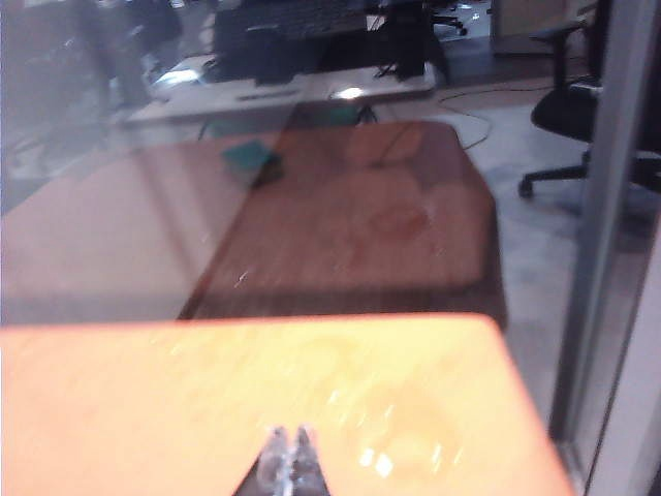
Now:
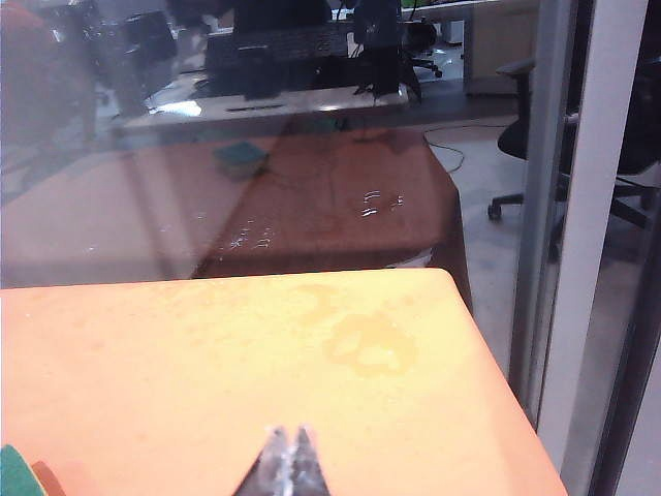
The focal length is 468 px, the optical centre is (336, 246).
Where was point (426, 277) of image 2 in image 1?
[466, 331]
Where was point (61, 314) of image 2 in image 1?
[52, 369]
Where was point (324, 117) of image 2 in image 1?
[343, 104]
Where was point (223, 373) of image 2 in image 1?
[228, 466]
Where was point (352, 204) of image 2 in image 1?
[376, 223]
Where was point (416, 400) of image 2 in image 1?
out of view
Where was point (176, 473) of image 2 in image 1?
out of view
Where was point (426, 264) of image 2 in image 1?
[462, 306]
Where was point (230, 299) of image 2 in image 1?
[238, 354]
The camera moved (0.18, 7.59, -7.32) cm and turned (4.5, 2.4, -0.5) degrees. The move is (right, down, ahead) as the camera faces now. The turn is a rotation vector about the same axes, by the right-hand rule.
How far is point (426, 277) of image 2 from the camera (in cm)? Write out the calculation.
Same point in image 1: (466, 331)
Lens distortion: small
With the camera's turn undone = (466, 331) rotated by (-4.5, -2.4, 0.5) degrees = (446, 370)
Disparity in y = 370 - 277 = 93 px
Pixels from centre = 370 - 246 = 124 px
Depth = (focal length × move down - pixels from centre × move ahead) / disparity = (468 × 7.59 - 124 × (-7.32)) / 93 = (3552.12 - (-907.68)) / 93 = 4459.8 / 93 = 48.0 cm
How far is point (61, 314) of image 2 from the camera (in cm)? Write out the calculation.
Same point in image 1: (52, 369)
Lens distortion: small
With the camera's turn undone = (52, 369) rotated by (-4.5, -2.4, 0.5) degrees = (16, 410)
Disparity in y = 410 - 314 = 96 px
Pixels from centre = 410 - 246 = 164 px
Depth = (focal length × move down - pixels from centre × move ahead) / disparity = (468 × 7.59 - 164 × (-7.32)) / 96 = (3552.12 - (-1200.48)) / 96 = 4752.6 / 96 = 49.5 cm
